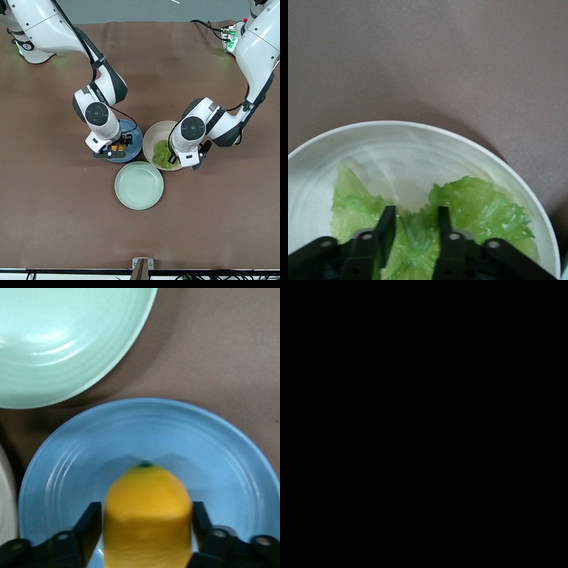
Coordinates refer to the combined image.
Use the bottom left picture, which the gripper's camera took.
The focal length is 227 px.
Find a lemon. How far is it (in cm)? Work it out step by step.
Pixel: (147, 512)
Opposite edges: (104, 515), (192, 515)
Apparent size = 192 - 104 = 88 px
Actual size ≈ 5.4 cm
Distance from the camera = focal length · actual size / apparent size = 227 · 5.4 / 88 = 13.9 cm
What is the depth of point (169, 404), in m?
0.16
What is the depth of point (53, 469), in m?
0.17
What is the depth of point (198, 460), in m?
0.17
